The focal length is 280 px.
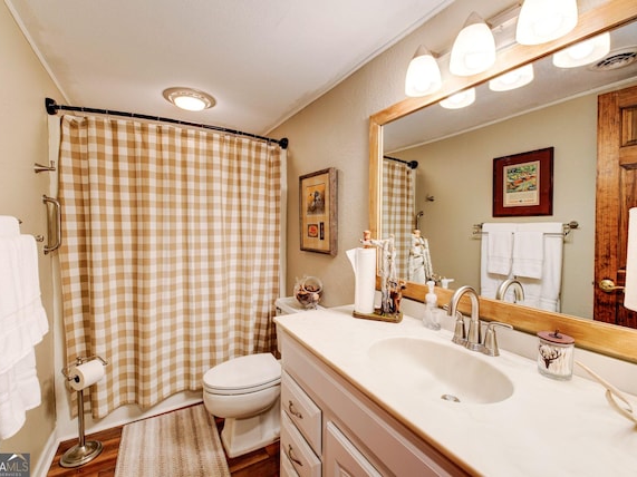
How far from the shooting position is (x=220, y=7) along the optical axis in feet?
3.74

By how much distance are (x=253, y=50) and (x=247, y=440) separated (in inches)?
85.9

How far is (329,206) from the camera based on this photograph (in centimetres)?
174

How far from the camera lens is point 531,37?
842mm

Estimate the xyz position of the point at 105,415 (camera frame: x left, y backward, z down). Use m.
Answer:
(1.34, -1.72, 1.11)

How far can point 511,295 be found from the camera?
96 cm

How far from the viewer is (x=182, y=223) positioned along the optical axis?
191 cm

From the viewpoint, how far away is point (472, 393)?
2.91ft

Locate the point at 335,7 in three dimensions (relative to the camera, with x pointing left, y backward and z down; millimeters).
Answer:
(-69, -1145, -960)

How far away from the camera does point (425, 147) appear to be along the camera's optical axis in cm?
126

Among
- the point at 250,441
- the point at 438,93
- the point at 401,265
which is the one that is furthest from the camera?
the point at 250,441

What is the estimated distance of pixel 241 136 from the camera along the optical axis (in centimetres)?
209

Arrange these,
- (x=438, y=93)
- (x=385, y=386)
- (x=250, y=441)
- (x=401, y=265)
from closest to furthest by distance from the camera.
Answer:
1. (x=385, y=386)
2. (x=438, y=93)
3. (x=401, y=265)
4. (x=250, y=441)

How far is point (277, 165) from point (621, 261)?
2.00 metres

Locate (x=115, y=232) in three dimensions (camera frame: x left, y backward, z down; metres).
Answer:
(1.28, -1.72, -0.04)

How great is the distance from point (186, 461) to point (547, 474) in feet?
5.77

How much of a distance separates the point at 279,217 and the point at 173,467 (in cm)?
168

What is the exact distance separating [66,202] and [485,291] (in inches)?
87.6

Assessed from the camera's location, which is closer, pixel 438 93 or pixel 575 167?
pixel 575 167

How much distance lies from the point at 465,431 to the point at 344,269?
1.17m

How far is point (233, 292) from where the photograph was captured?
2103 millimetres

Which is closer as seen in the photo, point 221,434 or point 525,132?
point 525,132
